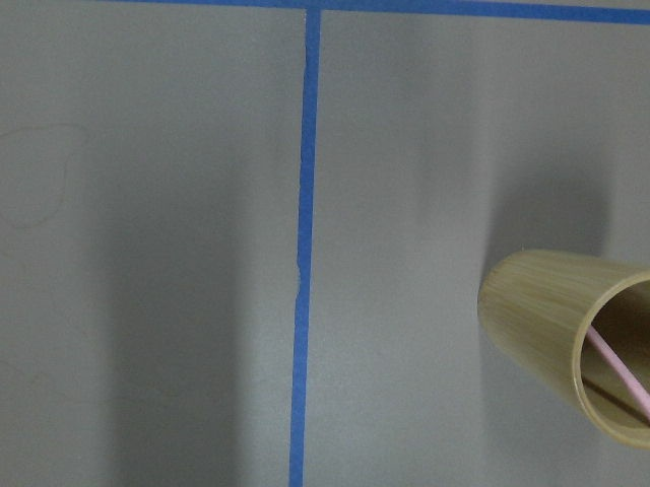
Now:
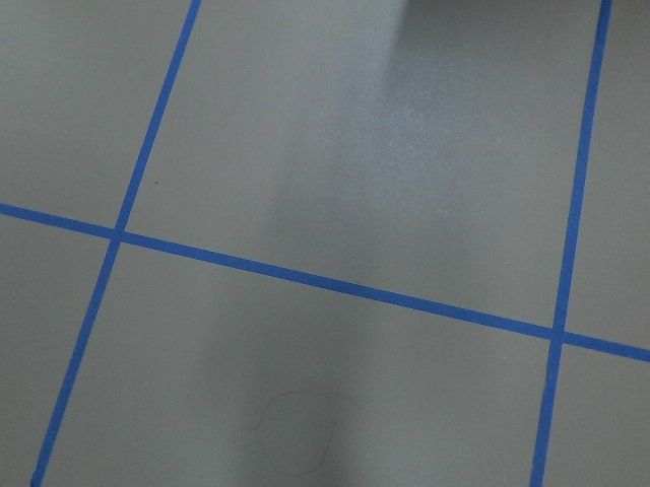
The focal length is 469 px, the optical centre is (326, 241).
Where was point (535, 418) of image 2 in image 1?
[298, 105]
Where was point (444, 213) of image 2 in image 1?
out of view
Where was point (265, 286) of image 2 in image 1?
out of view
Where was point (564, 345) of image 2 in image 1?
[323, 12]
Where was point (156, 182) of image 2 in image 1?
out of view
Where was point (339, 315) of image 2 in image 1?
[43, 28]
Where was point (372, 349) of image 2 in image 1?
[92, 63]
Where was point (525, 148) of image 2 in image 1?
out of view
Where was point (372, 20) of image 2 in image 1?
out of view
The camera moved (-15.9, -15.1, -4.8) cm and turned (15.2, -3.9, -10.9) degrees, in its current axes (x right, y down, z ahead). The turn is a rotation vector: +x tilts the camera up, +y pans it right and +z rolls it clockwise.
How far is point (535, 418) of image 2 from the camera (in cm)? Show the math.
Match in image 1: (298, 105)
Lens distortion: small
With the camera's turn undone = (298, 105) rotated by (-15.2, 3.9, 10.9) degrees = (344, 233)
Disparity in x = 344 - 535 = -191 px
Pixels from centre = 344 - 326 = 18 px
Depth = (focal length * move right - pixels from centre * move ahead) / disparity = (469 * (-15.9) - 18 * (-4.8)) / (-191) = (-7457.1 - (-86.4)) / (-191) = -7370.7 / (-191) = 38.6 cm
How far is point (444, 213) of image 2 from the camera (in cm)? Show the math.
Match in image 1: out of view, so can't triangulate
Depth: about 42.2 cm
